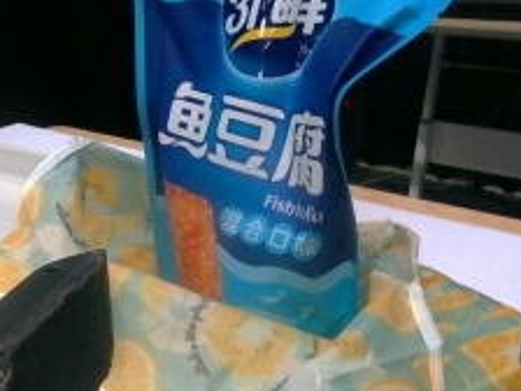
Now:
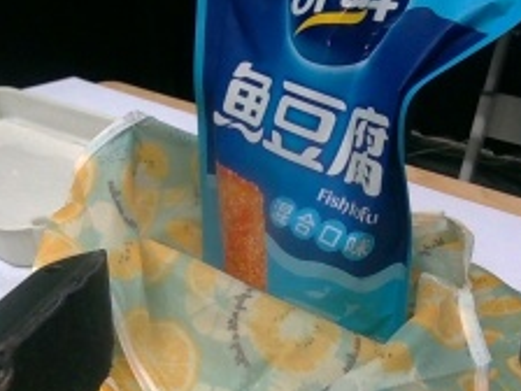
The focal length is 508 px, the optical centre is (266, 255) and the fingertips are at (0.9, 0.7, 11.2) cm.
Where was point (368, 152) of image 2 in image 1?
[308, 154]
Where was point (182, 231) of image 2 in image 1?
[136, 257]
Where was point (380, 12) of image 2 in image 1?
[308, 26]
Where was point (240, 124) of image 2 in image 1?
[185, 141]
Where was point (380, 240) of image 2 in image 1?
[327, 239]
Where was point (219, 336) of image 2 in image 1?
[178, 348]
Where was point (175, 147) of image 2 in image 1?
[123, 171]
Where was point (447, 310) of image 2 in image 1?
[397, 300]
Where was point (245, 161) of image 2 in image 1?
[192, 177]
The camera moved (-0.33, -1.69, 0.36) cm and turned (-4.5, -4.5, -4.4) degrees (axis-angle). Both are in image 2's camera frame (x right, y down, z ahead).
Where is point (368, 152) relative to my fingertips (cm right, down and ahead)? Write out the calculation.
In image 1: (308, 154)
Lens distortion: small
With the camera's turn undone = (308, 154) rotated by (4.5, 4.5, 4.4) degrees = (359, 116)
Shift in y = 116 − 152 = -36 px
Pixels from centre = 116 − 255 = -139 px
Depth = (focal length × move down − pixels from centre × move ahead) / shift = (508 × (-1.69) − (-139) × 0.36) / (-36) = (-858.52 − (-50.04)) / (-36) = -808.48 / (-36) = 22.5 cm
Right of the camera = (x − centre x) × depth / focal length = (368 − 266) × 22.5 / 508 = 4.5 cm
Down from the camera = (y − centre y) × depth / focal length = (152 − 255) × 22.5 / 508 = -4.6 cm
Offset = (right, down, depth) − fingertips = (4.5, -4.6, 22.5) − (0.9, 0.7, 11.2) = (3.6, -5.3, 11.3) cm
Is that point where the fingertips would close? no
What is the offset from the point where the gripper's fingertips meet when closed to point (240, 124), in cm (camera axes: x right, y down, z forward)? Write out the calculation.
In image 1: (185, 141)
Lens distortion: small
With the camera's turn undone = (185, 141) rotated by (4.5, 4.5, 4.4) degrees = (235, 95)
Shift in y = 95 − 124 = -29 px
Pixels from centre = 95 − 255 = -160 px
Depth = (focal length × move down − pixels from centre × move ahead) / shift = (508 × (-1.69) − (-160) × 0.36) / (-29) = (-858.52 − (-57.6)) / (-29) = -800.92 / (-29) = 27.6 cm
Right of the camera = (x − centre x) × depth / focal length = (240 − 266) × 27.6 / 508 = -1.4 cm
Down from the camera = (y − centre y) × depth / focal length = (124 − 255) × 27.6 / 508 = -7.1 cm
Offset = (right, down, depth) − fingertips = (-1.4, -7.1, 27.6) − (0.9, 0.7, 11.2) = (-2.3, -7.8, 16.4) cm
Is that point where the fingertips would close? no
